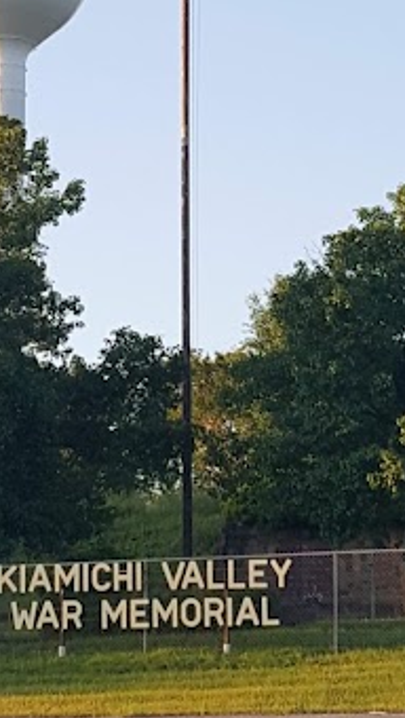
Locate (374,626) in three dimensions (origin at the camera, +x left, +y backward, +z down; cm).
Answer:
(-312, -3208, 484)

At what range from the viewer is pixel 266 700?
24.6 m

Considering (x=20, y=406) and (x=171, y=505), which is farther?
(x=171, y=505)

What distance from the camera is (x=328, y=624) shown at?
32.3 metres

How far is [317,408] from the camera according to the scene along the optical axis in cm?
3685

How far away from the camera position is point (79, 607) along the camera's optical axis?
29.7 meters

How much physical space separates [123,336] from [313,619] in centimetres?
730

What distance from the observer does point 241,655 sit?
28.9 m

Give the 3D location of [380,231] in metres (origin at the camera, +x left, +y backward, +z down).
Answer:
(-3.91, -38.31, -2.80)

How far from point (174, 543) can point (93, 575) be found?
19067 mm

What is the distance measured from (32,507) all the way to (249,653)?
6.84 metres

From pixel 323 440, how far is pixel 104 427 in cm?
458

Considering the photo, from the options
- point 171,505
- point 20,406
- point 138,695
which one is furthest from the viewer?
point 171,505

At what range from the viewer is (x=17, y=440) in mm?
34692

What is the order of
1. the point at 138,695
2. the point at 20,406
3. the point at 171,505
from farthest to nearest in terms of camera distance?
1. the point at 171,505
2. the point at 20,406
3. the point at 138,695

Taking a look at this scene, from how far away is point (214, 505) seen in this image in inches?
2141

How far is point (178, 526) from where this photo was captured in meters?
52.3

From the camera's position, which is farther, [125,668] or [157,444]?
[157,444]

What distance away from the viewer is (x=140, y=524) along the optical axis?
53.6 metres

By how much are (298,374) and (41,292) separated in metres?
5.76

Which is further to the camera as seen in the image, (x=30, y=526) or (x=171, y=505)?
(x=171, y=505)

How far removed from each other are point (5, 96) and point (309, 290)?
1481 cm

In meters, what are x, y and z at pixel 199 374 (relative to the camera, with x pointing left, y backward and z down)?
(0.11, -58.25, 0.52)
